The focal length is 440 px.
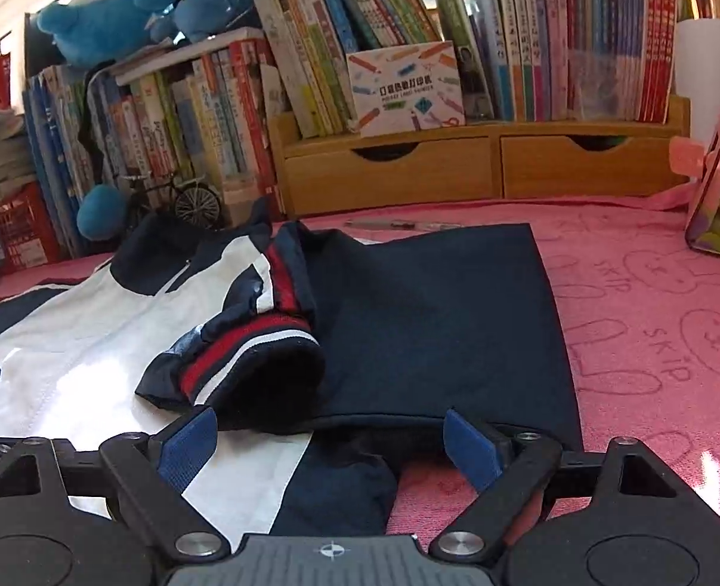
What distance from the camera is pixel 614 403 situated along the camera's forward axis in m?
0.20

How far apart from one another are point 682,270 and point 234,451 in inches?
13.92

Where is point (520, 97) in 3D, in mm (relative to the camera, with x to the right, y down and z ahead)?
(180, -216, 440)

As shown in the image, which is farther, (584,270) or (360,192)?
(360,192)

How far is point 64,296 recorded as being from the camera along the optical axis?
1.291 ft

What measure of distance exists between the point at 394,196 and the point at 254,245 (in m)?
0.20

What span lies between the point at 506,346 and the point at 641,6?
47.5cm

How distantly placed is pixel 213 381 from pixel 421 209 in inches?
13.03

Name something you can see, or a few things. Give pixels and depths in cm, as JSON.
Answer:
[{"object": "pink bunny-print cloth", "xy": [680, 349], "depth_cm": 22.1}, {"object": "cuff", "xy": [251, 355], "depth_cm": 20.2}, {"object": "small model bicycle", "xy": [179, 200], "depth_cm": 54.8}]

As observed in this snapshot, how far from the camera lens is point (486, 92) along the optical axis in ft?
1.53

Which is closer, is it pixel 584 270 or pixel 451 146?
pixel 584 270

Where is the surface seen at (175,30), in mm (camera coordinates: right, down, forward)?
(-232, -343, 470)

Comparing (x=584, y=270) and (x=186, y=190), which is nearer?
(x=584, y=270)

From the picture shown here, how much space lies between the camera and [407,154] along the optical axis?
473 millimetres

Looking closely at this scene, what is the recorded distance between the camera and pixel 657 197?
1.369 ft

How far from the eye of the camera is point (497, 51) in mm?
425

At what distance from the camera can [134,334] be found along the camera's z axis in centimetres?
31.3

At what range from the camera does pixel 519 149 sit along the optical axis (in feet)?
1.46
